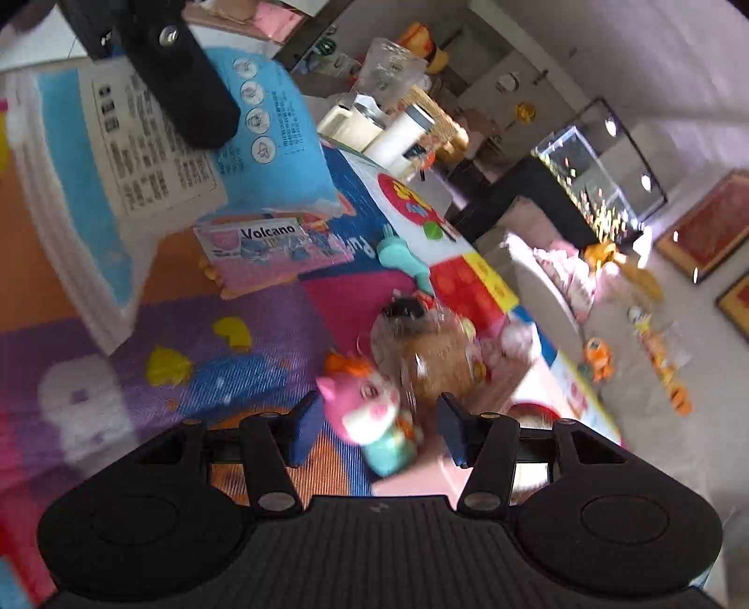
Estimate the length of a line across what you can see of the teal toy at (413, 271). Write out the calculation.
Real size ≈ 7.1 cm
Endpoints: (380, 241), (433, 289)
Size in the image = √((433 − 380)² + (289 − 241)²) = 72 px
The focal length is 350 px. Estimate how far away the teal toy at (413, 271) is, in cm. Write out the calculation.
Distance from the camera = focal length × real size ÷ size in the image = 350 × 7.1 ÷ 72 = 34.5 cm
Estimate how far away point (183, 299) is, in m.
0.161
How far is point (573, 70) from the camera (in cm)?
326.6
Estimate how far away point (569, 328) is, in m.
1.361
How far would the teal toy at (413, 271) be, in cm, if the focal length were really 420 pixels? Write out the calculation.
Distance from the camera = focal length × real size ÷ size in the image = 420 × 7.1 ÷ 72 = 41.4 cm
